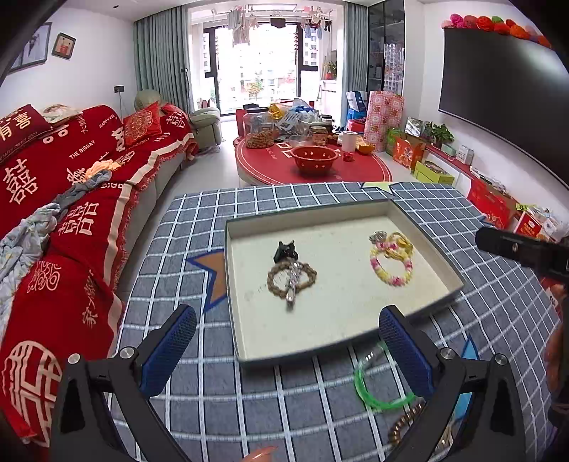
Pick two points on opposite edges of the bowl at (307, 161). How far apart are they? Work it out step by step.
Physical size ≈ 14.4 cm
Edge pixels: (294, 160), (335, 160)
Apparent size = 335 − 294 = 41 px
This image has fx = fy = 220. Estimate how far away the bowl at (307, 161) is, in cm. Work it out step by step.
Depth = focal length × physical size / apparent size = 220 × 14.4 / 41 = 77.3 cm
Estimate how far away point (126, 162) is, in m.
1.053
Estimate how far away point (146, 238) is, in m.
1.154
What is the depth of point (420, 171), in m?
1.716
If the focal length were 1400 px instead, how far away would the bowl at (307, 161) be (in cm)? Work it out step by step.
Depth = focal length × physical size / apparent size = 1400 × 14.4 / 41 = 491.7 cm
